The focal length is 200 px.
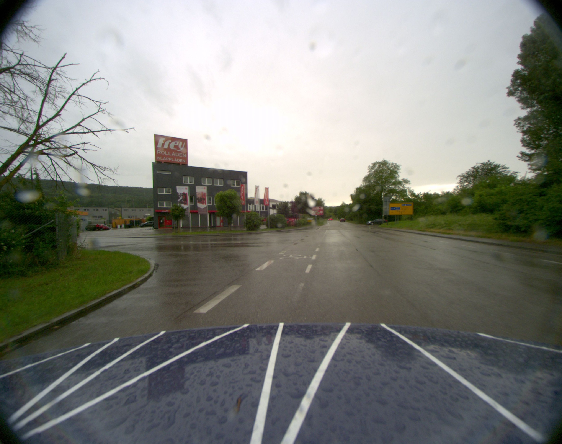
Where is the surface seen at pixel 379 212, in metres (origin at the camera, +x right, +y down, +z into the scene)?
(24.03, -2.93, 48.92)

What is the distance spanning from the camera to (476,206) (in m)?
21.6

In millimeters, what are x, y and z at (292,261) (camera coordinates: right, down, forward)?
(404, 1497, 8014)

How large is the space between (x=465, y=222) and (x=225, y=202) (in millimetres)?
25709

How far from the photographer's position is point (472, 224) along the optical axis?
15330 millimetres

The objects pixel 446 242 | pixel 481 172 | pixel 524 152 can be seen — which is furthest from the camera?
pixel 481 172

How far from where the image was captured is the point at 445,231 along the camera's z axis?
17663 mm

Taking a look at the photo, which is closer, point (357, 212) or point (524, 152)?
point (524, 152)

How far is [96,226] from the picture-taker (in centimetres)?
4416

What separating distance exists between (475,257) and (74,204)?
55.2 ft

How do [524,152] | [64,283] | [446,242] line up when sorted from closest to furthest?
1. [64,283]
2. [446,242]
3. [524,152]

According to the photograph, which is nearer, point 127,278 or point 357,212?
point 127,278

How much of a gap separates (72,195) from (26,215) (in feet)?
13.9

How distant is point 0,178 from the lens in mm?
6853

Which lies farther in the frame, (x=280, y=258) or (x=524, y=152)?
(x=524, y=152)

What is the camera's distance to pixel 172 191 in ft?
121

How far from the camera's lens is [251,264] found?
7907mm

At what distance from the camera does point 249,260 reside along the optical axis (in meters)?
8.77

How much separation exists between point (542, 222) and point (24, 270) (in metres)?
20.6

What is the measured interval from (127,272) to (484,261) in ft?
40.6

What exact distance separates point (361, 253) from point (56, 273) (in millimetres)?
11652

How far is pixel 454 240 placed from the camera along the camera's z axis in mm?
13283

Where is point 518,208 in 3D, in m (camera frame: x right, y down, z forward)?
(13.60, -0.91, 11.33)
